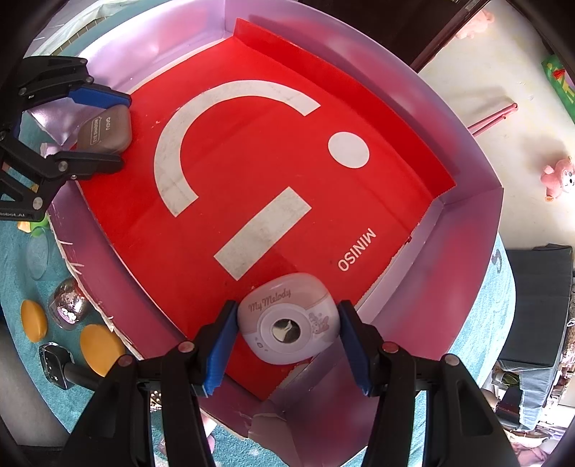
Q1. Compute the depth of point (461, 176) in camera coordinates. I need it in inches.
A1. 4.8 inches

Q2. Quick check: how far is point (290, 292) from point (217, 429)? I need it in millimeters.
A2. 118 millimeters

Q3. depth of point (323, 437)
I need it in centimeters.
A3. 7.8 centimeters

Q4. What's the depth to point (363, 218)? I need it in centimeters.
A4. 13.9 centimeters

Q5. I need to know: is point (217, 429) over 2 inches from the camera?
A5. yes

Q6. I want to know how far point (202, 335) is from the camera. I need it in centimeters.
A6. 8.3 centimeters

